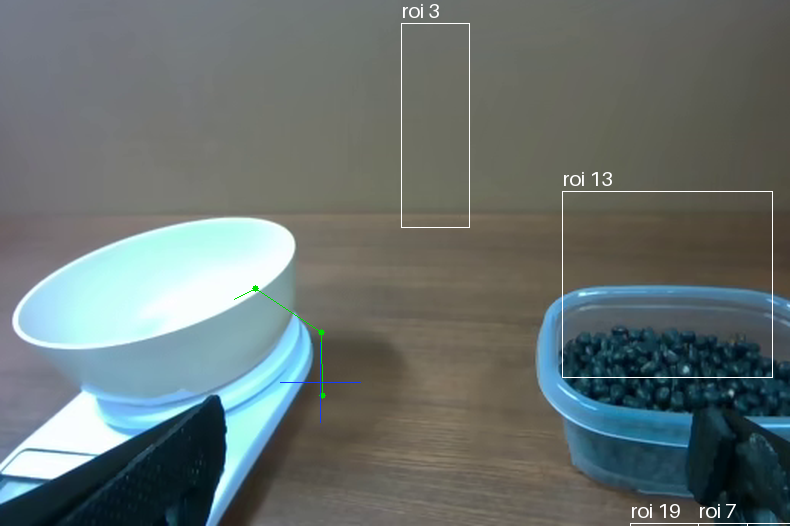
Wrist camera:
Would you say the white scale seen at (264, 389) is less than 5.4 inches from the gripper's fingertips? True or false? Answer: False
